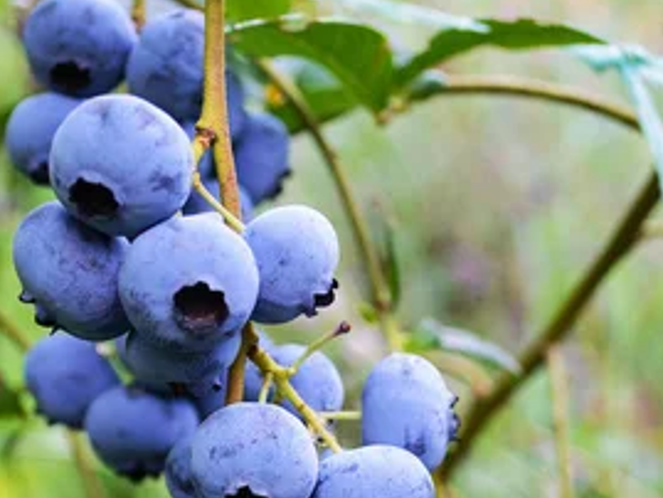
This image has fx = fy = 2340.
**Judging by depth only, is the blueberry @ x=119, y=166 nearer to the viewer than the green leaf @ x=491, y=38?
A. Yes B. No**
A

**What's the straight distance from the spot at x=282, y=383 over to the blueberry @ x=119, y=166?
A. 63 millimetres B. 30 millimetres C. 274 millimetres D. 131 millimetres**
B

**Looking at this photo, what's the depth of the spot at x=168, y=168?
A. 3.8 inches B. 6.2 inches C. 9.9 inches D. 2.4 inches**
C

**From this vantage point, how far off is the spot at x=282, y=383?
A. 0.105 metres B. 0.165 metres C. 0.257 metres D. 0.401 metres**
C

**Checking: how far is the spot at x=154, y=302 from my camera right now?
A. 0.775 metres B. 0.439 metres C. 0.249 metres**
C

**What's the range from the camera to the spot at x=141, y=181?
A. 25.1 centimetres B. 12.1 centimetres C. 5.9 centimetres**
A

